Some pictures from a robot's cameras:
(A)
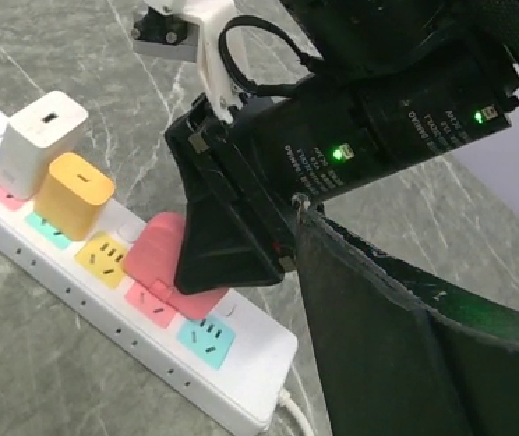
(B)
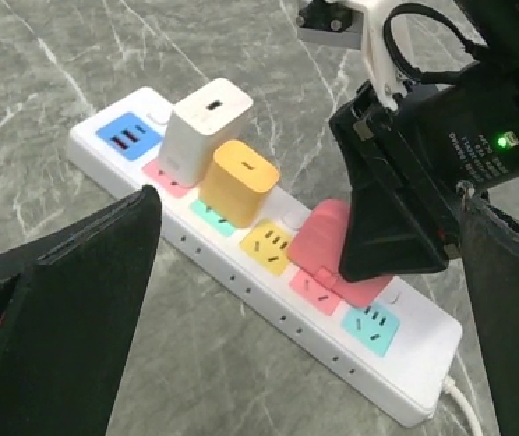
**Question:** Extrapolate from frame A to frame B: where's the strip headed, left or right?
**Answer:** right

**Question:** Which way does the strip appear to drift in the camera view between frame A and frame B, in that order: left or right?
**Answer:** right

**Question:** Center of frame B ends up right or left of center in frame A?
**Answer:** left

